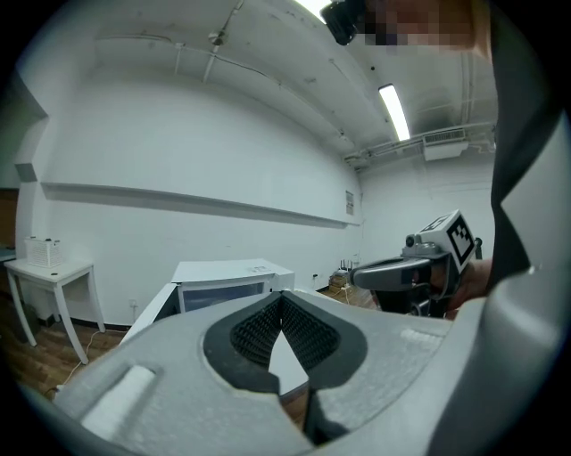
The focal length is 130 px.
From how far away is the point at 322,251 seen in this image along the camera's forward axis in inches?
98.79

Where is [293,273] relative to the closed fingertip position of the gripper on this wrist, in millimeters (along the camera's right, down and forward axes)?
(32, 139, 420)

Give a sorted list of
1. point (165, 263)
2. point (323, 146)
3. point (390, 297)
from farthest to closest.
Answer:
point (323, 146) > point (165, 263) > point (390, 297)

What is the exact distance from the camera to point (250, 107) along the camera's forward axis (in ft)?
4.926

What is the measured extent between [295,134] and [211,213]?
6.045ft

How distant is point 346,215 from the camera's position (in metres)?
2.872

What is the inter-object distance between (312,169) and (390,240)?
8.134ft

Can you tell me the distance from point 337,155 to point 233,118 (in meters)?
2.361

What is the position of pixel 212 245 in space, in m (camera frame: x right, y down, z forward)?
(-0.795, 0.208, 1.392)

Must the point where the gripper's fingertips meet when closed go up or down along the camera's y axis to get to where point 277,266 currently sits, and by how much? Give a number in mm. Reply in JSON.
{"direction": "down", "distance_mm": 134}

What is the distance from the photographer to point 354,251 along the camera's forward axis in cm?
318.0

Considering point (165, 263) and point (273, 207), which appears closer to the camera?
point (165, 263)

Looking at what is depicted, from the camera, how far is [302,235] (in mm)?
2203

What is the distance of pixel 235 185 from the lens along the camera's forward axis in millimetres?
1418

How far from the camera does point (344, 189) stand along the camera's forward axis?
9.405 feet

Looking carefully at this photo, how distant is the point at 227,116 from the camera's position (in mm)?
1316

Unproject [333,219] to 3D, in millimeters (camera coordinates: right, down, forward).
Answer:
(950, -141, 2521)

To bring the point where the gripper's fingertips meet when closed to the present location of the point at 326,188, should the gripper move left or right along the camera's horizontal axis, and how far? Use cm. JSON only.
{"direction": "right", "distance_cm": 80.2}

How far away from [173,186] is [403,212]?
4089 millimetres

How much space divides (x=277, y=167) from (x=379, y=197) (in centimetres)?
281.1

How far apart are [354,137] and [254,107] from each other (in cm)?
216.9

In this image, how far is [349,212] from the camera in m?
2.949

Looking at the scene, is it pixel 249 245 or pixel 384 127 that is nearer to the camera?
pixel 249 245

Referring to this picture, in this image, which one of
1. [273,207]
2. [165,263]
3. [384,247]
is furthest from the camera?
[384,247]

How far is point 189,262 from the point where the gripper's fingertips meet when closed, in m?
0.636

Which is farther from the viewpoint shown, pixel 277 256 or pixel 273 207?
pixel 277 256

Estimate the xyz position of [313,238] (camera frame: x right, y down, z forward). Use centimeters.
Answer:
(52.5, 20.6, 236.5)
